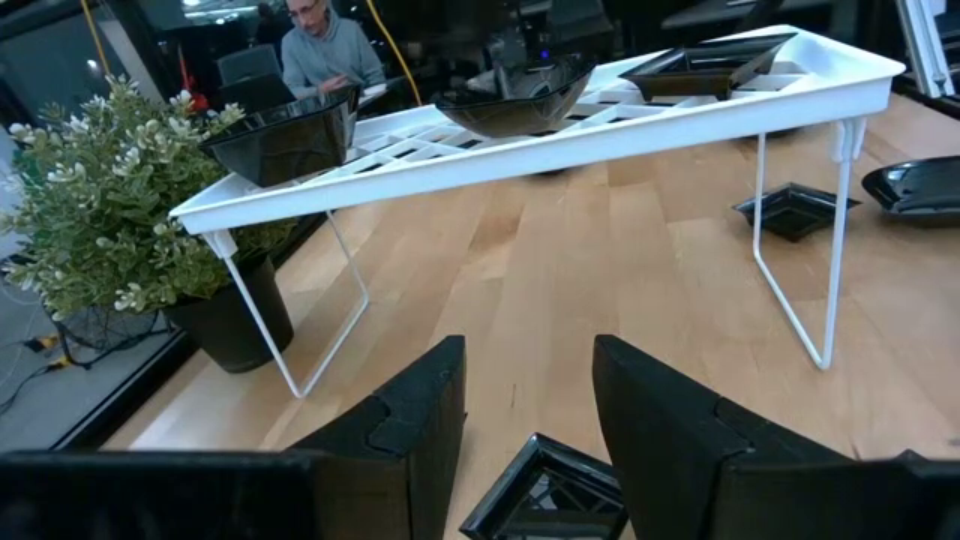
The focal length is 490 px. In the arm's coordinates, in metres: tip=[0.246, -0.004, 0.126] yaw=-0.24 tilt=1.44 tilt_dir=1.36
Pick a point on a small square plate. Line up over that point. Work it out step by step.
Small square plate: pixel (543, 488)
Where the gripper would land: below the picture
Gap right in the picture ~ -0.011 m
Gap up in the picture ~ 0.070 m
Picture right, in the arm's axes = (cos(yaw), sin(yaw)) = (cos(-0.24), sin(-0.24)) = (0.971, -0.238)
Picture up, in the arm's axes = (-sin(yaw), cos(yaw)) = (0.238, 0.971)
Move = gap right * picture right + gap up * picture up = -0.011 * (0.971, -0.238) + 0.070 * (0.238, 0.971) = (0.006, 0.071) m
New position = tip + move = (0.246, -0.004) + (0.006, 0.071) = (0.252, 0.067) m
Length of the move = sqrt(0.006**2 + 0.071**2) = 0.071 m
Lined up already (within 0.02 m)? 0.071 >= 0.02, so no
